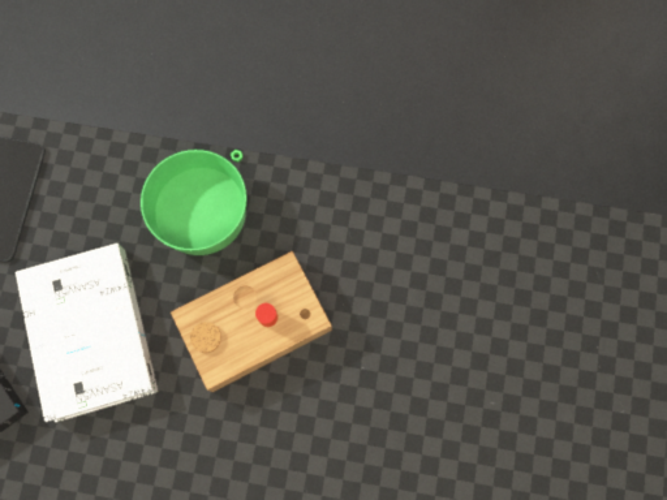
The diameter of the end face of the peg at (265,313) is 23 millimeters.
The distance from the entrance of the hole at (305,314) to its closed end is 11 millimeters.
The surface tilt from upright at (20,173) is 90°.
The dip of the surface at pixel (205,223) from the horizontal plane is 0°.
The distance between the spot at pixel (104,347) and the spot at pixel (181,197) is 207 millimeters.
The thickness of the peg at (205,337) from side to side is 35 millimeters.
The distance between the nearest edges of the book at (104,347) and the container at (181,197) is 44 millimeters.
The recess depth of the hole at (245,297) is 4 millimeters.
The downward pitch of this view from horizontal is 76°.
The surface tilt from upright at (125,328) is 90°.
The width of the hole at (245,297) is 27 millimeters.
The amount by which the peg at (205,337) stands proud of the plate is 7 millimeters.
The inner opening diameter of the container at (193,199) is 123 millimeters.
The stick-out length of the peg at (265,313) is 30 millimeters.
